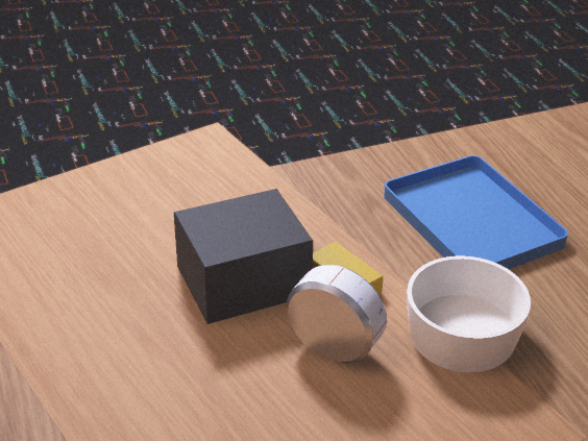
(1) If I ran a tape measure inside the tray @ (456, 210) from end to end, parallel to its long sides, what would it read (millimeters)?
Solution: 163
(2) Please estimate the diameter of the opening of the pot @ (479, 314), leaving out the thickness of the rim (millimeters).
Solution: 102
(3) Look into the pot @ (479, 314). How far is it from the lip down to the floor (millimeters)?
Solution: 40
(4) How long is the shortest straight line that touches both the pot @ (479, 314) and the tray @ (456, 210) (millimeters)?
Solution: 26
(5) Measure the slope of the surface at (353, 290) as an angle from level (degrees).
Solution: 24
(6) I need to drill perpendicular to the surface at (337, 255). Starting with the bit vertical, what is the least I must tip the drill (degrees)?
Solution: 0
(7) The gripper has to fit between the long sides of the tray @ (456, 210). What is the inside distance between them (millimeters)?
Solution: 123
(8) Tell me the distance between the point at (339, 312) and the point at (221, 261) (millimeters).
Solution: 119
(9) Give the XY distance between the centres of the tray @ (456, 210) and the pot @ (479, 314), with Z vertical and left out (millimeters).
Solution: 178
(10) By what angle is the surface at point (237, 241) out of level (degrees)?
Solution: 0
